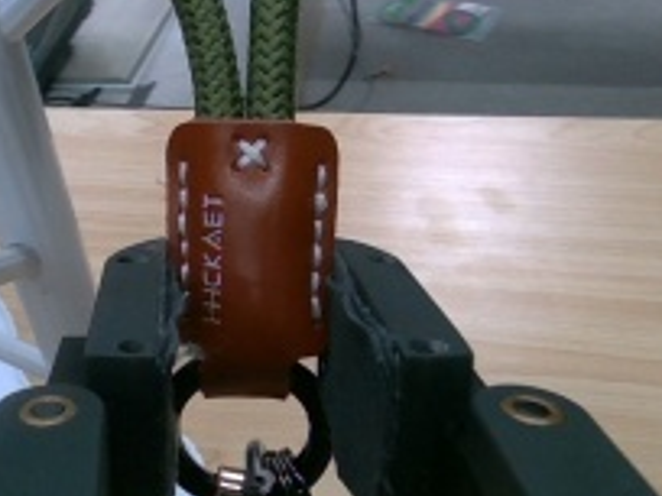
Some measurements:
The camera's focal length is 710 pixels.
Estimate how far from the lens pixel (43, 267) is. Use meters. 0.154 meters
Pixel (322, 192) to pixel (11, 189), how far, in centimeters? 7.9 centimeters
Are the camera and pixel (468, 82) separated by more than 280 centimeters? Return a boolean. False
